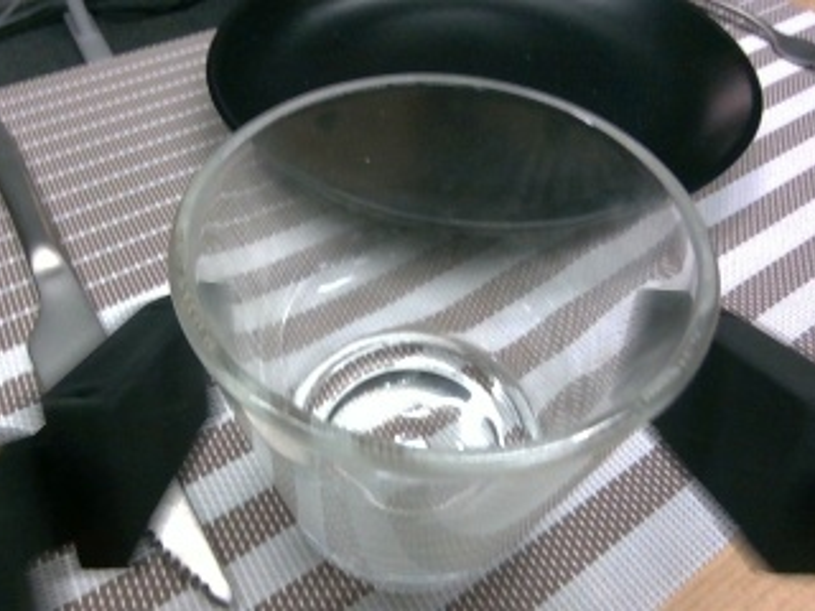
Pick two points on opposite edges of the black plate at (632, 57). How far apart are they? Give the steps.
True span ≈ 21.0 cm
Edges: (217, 30), (759, 105)
Span in pixels = √((759 − 217)² + (105 − 30)²) = 547 px
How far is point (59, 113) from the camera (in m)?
0.235
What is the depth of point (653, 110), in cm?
22.2
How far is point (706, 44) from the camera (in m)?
0.228
